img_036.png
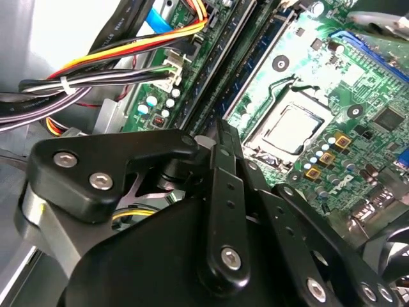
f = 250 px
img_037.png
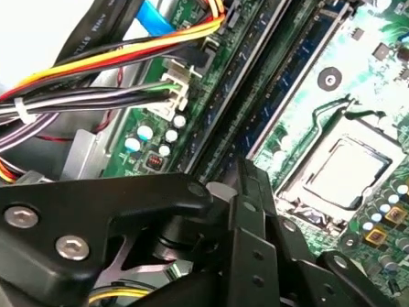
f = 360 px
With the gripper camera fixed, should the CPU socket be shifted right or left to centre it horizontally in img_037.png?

left

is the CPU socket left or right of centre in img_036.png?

right

